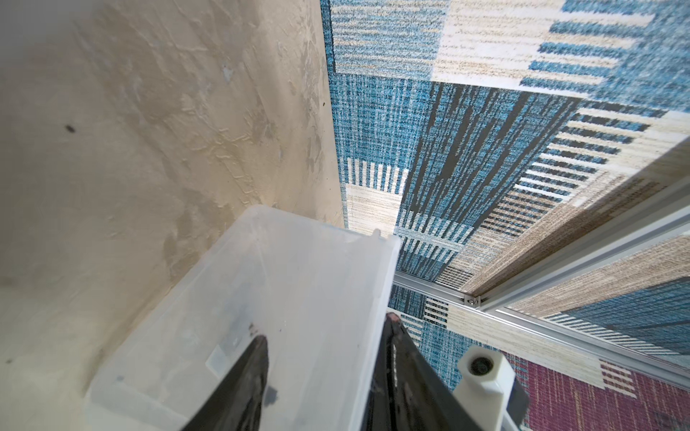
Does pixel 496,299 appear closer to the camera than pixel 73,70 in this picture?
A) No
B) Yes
A
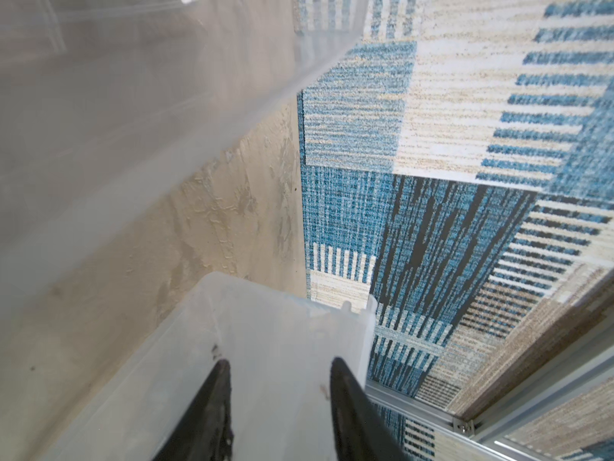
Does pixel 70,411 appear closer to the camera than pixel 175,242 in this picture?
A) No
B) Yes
B
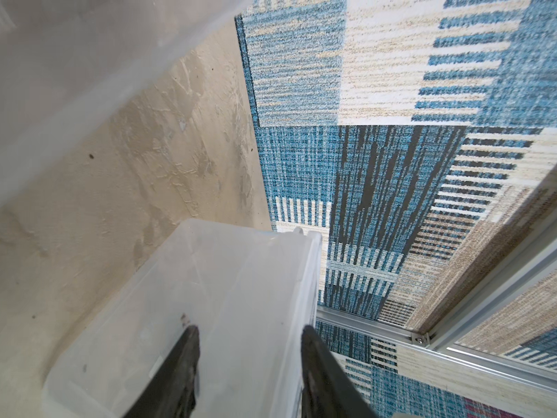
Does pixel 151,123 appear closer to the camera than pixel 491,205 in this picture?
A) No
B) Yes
B
